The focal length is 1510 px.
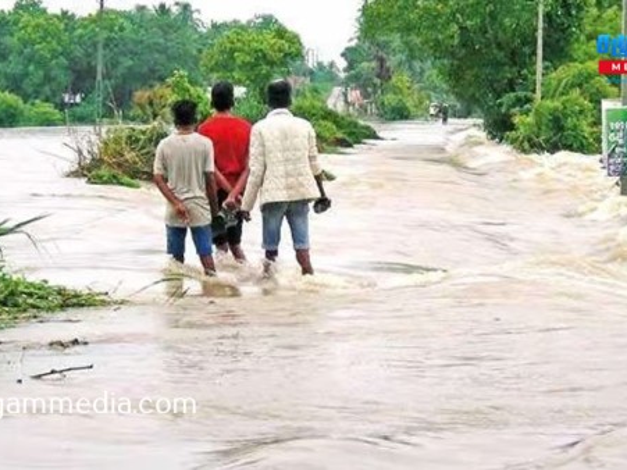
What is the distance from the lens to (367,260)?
14306mm

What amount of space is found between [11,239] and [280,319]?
5931 mm

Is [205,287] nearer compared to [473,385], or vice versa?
[473,385]

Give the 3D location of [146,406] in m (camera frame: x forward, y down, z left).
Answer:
(6.60, 0.75, 0.73)

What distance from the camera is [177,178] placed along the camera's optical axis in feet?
37.4

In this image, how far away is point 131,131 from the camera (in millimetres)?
27812

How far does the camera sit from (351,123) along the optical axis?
56.1 meters

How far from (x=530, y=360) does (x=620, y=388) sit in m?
0.94

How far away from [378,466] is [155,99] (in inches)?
998

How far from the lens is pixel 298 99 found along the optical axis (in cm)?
5490

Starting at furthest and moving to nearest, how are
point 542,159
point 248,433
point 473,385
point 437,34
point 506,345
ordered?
point 437,34
point 542,159
point 506,345
point 473,385
point 248,433

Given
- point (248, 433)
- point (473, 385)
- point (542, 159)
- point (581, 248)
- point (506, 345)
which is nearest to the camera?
point (248, 433)

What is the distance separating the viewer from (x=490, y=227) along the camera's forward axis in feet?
64.4

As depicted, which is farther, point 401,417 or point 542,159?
point 542,159

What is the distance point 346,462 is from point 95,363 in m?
2.85

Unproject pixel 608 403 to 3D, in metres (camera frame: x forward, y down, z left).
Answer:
(6.74, 0.75, -1.31)

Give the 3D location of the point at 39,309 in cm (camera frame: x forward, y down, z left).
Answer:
(1039, 51, 189)

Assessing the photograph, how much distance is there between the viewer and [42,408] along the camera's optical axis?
646 centimetres

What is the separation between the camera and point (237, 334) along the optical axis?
9228 millimetres

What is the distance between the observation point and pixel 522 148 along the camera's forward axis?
44.2 meters

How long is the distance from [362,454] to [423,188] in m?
21.5

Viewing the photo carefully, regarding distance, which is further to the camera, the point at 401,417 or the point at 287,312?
the point at 287,312

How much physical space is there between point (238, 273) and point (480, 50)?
38.9 m
